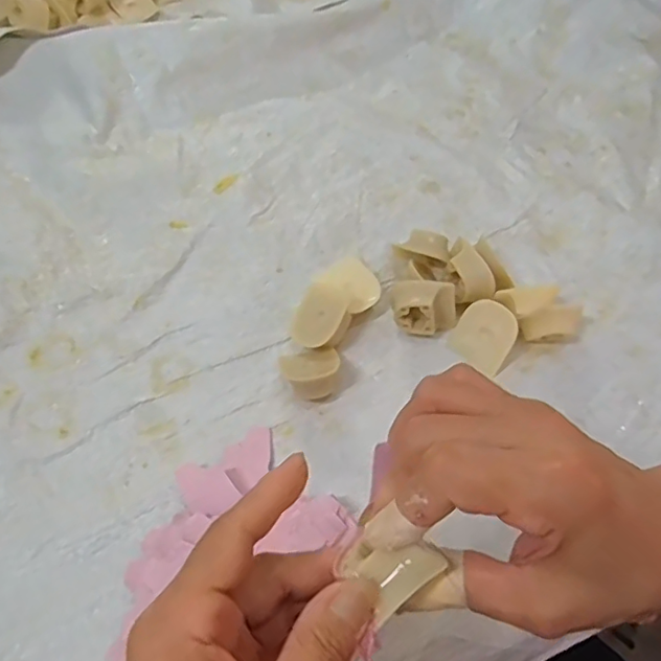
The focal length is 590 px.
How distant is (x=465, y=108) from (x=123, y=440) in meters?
0.433

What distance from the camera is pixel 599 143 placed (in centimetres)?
54.0

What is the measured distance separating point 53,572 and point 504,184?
0.455m

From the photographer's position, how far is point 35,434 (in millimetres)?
403

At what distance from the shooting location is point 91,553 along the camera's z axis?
36.7 centimetres

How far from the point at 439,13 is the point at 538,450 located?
58.7 centimetres

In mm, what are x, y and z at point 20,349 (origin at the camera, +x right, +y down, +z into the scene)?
(-227, 14, 429)

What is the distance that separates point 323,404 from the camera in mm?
421

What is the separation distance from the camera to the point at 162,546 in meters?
0.356

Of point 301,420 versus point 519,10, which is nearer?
point 301,420

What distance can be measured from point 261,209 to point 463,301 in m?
0.189

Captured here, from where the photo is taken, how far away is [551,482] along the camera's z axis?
189mm

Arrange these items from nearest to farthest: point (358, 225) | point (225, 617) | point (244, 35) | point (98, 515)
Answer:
1. point (225, 617)
2. point (98, 515)
3. point (358, 225)
4. point (244, 35)

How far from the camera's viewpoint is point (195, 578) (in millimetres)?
197

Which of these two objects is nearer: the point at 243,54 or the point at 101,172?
the point at 101,172

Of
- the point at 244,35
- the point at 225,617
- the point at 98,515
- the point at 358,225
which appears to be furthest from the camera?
the point at 244,35

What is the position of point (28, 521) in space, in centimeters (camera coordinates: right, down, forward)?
(-19.3, 12.2, 37.5)

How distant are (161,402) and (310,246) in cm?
17.1

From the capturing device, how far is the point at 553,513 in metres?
0.189

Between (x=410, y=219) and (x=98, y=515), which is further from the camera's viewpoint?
(x=410, y=219)

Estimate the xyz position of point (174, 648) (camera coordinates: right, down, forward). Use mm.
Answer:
(-48, 98, 181)

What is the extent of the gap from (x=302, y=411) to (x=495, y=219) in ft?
0.776

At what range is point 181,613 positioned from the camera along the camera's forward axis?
0.189 meters
